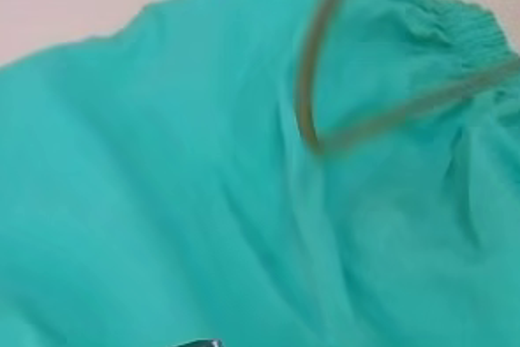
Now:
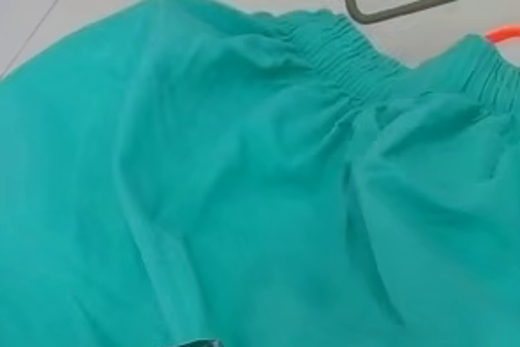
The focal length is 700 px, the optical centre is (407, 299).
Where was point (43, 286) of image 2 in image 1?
[199, 148]
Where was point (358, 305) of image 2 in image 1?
[444, 228]
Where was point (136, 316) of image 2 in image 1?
[266, 191]
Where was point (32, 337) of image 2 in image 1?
[182, 183]
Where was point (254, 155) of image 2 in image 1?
[388, 100]
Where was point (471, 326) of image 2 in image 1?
out of view
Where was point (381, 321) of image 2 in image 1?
[460, 242]
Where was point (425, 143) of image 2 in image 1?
out of view
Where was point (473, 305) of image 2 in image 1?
out of view
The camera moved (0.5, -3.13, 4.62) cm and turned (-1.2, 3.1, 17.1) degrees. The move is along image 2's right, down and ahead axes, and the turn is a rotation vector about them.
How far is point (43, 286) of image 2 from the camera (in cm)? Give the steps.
Same point in image 1: (199, 148)
Lens distortion: small
Corrected for the turn = (199, 148) rotated by (1.2, -3.1, -17.1) degrees = (118, 205)
Parallax in y = 205 - 286 = -81 px
Pixels from centre = 205 - 299 = -94 px
Depth = (focal length · move down - pixels from centre · move ahead) / parallax = (700 · (-3.13) - (-94) · 4.62) / (-81) = (-2191 - (-434.28)) / (-81) = -1756.72 / (-81) = 21.7 cm
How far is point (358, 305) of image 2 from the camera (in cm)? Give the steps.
Same point in image 1: (444, 228)
Lens distortion: small
Corrected for the turn = (444, 228) rotated by (1.2, -3.1, -17.1) degrees = (382, 211)
Parallax in y = 211 - 305 = -94 px
Pixels from centre = 211 - 299 = -88 px
Depth = (focal length · move down - pixels from centre · move ahead) / parallax = (700 · (-3.13) - (-88) · 4.62) / (-94) = (-2191 - (-406.56)) / (-94) = -1784.44 / (-94) = 19.0 cm
